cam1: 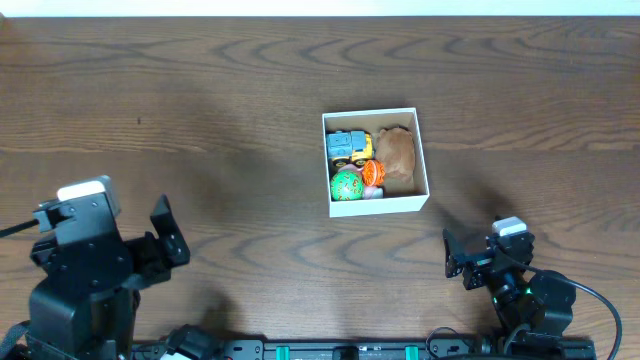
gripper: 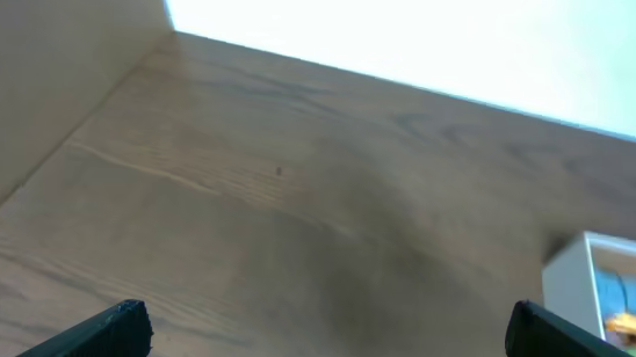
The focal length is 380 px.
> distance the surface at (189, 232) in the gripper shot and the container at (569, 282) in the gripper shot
19.2 inches.
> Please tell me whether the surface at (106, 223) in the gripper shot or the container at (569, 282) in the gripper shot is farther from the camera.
The surface at (106, 223) in the gripper shot.
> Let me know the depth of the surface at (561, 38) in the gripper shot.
22.4 inches.
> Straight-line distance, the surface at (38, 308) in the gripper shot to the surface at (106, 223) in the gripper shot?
5.1 inches.
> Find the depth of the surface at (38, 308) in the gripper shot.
18.2 inches.
